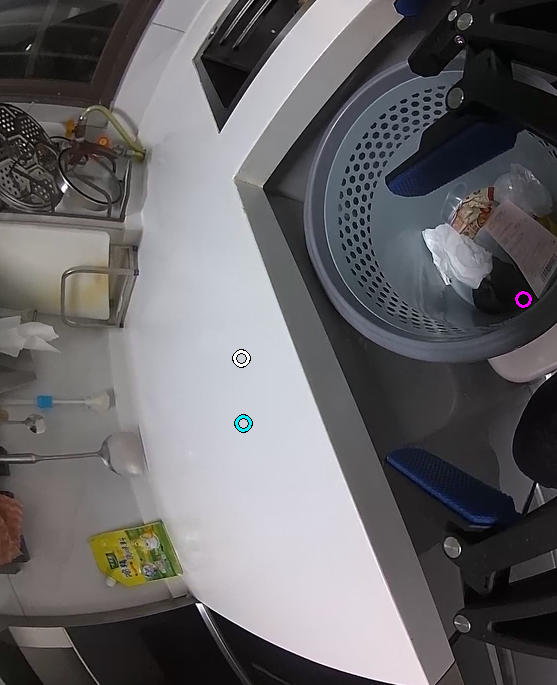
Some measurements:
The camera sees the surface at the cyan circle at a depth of 26.5 cm.
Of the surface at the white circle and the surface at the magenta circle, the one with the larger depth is the surface at the magenta circle.
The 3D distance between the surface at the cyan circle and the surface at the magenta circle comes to 35.8 cm.
